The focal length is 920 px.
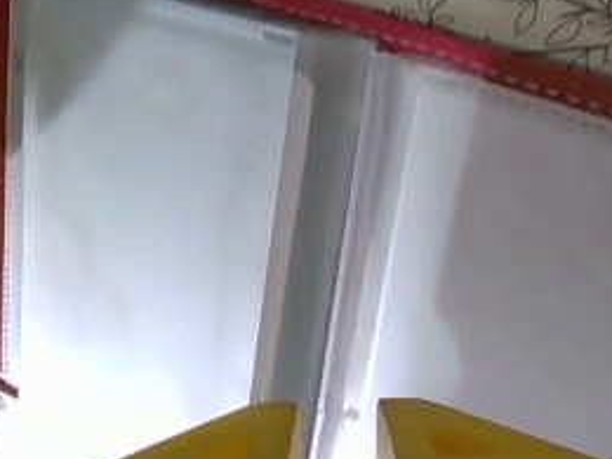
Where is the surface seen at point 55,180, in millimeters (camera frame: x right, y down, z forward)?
(-46, -9, 169)

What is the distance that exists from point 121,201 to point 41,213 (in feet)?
0.071

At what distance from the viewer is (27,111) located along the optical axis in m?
0.168

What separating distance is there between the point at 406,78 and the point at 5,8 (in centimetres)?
7.9

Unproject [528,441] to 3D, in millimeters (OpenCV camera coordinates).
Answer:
(19, 18, 82)

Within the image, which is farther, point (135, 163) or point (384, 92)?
point (135, 163)

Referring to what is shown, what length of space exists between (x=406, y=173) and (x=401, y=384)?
1.40 inches

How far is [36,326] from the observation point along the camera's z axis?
0.189 meters

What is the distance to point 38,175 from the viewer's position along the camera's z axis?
0.171 meters

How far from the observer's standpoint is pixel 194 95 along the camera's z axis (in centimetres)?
14.7

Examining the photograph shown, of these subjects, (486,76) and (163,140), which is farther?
(163,140)

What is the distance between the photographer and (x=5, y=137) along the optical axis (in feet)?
0.586

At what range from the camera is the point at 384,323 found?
0.491 ft

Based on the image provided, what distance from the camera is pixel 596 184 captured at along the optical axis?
12.3 cm

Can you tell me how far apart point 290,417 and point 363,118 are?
61 mm

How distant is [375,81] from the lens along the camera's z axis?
0.136 meters

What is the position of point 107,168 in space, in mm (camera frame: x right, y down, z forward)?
(-35, -11, 161)

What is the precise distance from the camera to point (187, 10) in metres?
0.142

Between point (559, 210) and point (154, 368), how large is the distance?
0.083m
